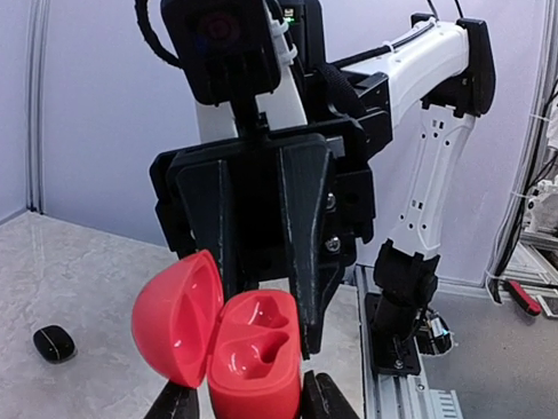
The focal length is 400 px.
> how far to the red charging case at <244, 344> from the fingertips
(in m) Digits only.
0.017
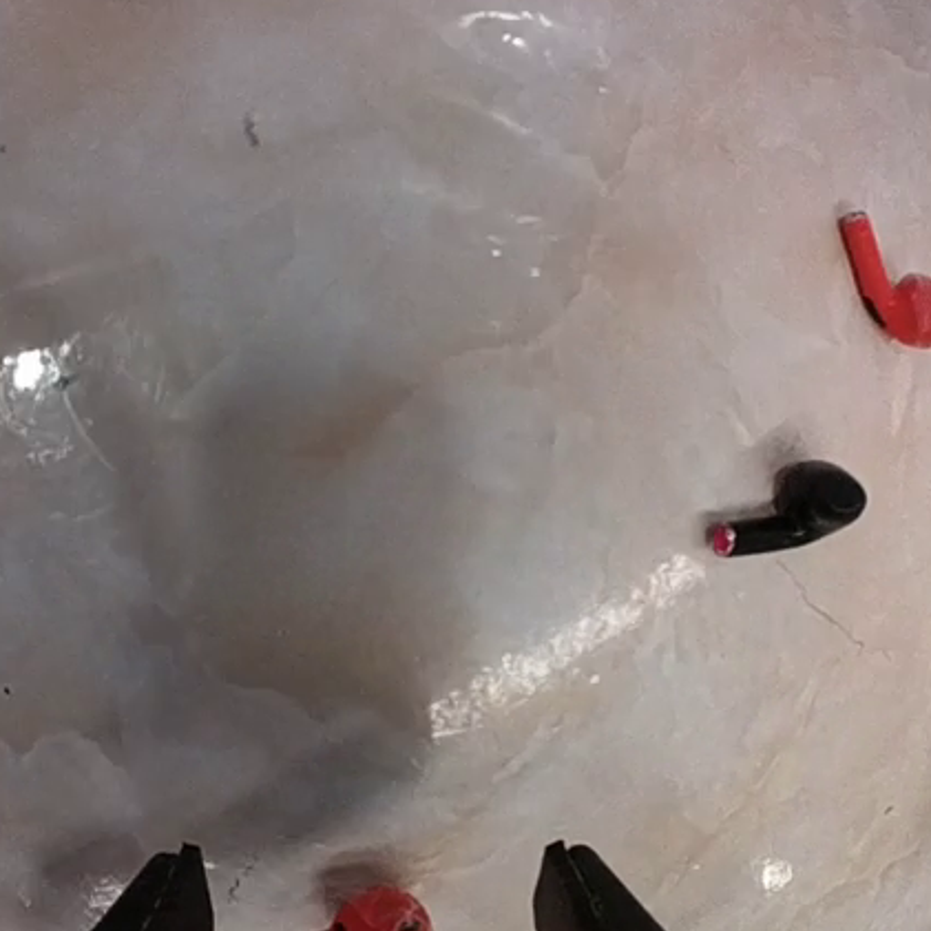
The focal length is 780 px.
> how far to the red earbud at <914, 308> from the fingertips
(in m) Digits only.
0.145
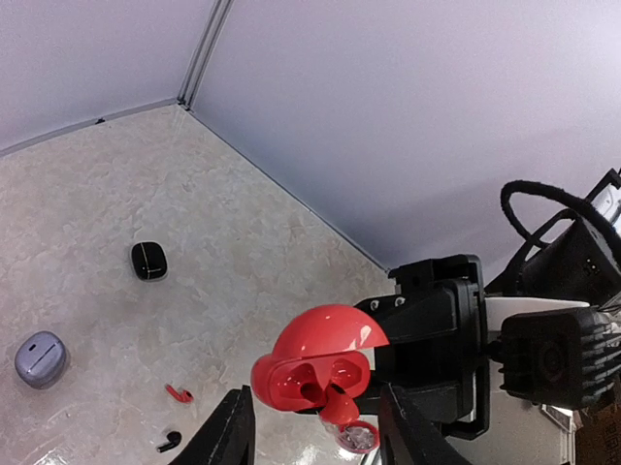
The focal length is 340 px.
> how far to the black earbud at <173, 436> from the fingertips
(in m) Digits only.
0.294
